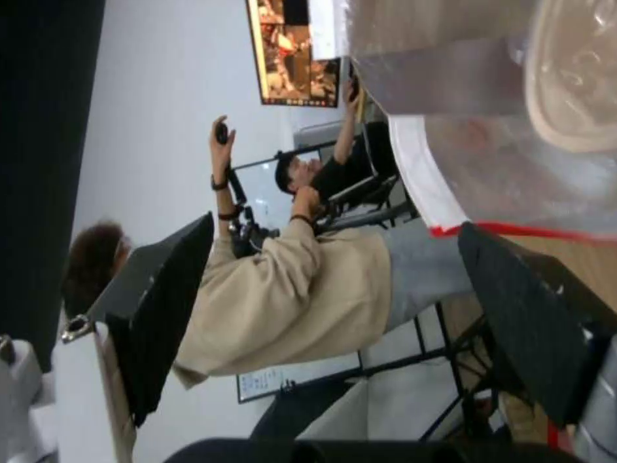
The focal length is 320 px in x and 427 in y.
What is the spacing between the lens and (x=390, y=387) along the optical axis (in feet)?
8.486

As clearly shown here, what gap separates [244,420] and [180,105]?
249.6cm

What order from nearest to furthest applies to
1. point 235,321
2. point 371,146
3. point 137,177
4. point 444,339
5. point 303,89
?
point 235,321
point 303,89
point 371,146
point 444,339
point 137,177

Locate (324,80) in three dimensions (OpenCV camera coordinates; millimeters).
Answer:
(76, -517, 1447)

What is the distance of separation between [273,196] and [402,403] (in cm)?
174.3

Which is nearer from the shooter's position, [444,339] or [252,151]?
[444,339]

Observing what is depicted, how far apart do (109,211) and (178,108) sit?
1.061 metres

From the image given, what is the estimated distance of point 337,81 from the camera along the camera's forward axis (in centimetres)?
143.8

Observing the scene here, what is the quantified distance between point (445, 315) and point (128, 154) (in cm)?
328.8

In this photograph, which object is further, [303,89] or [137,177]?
[137,177]

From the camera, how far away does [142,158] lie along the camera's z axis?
10.887ft

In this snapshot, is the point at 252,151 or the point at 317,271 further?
the point at 252,151

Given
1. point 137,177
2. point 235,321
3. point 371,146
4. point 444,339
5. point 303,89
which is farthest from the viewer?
point 137,177

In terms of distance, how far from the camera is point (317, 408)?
4.740 feet

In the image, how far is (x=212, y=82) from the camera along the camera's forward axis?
137.90 inches

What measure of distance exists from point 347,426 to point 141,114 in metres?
3.229

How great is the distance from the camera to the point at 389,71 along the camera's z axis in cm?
31.3

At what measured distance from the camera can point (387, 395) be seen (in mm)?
2572

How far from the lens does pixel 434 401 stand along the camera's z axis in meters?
2.529

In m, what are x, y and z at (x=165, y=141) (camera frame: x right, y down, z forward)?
(-1.501, -0.712, 3.352)

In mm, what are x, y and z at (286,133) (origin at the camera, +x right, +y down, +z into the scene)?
(-231, -781, 3366)

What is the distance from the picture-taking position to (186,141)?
10.991ft

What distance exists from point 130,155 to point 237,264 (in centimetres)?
302.6
